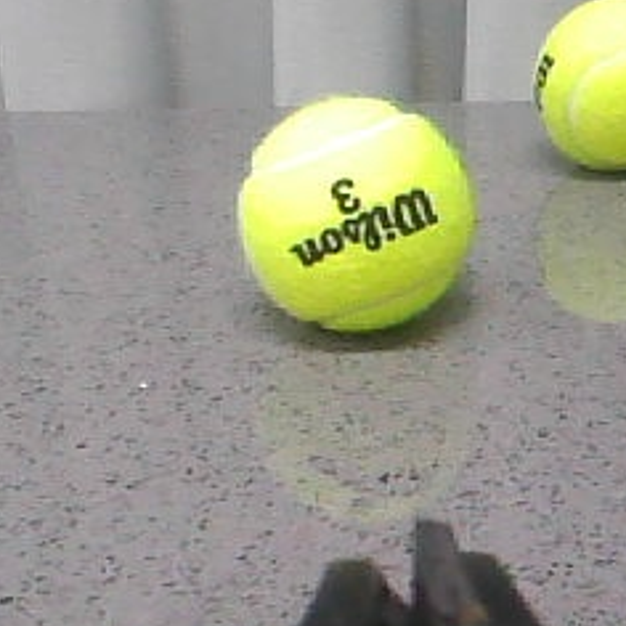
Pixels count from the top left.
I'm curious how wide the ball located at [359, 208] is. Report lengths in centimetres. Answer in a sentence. To grasp the ball located at [359, 208], the gripper must open about 6.8 cm.
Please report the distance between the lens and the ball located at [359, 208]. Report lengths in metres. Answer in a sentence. The ball located at [359, 208] appears at a camera distance of 0.366 m.
